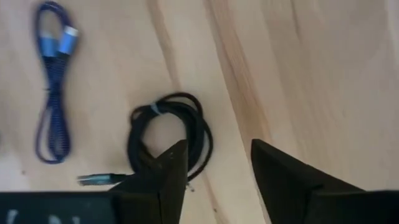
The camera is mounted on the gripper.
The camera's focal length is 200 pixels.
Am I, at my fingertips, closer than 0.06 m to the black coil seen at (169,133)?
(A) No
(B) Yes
(A)
